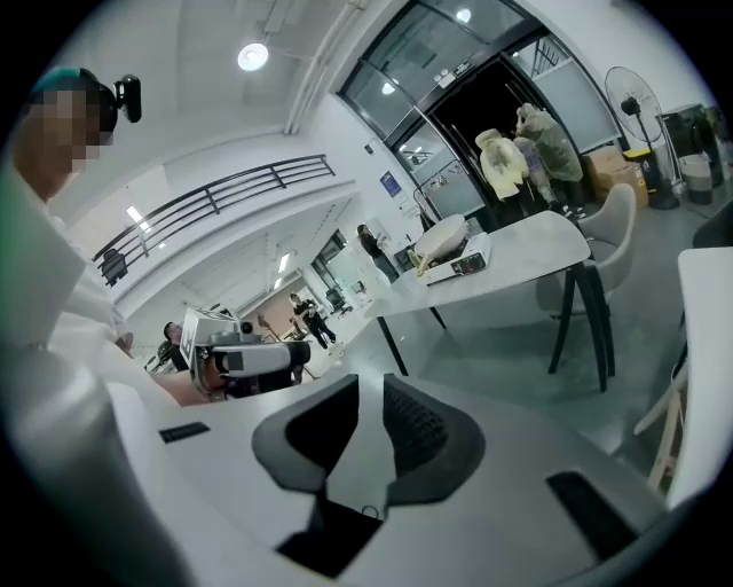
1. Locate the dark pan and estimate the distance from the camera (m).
not in view
2. what is distance of the pan to the camera
[m] Round it.
about 0.8 meters
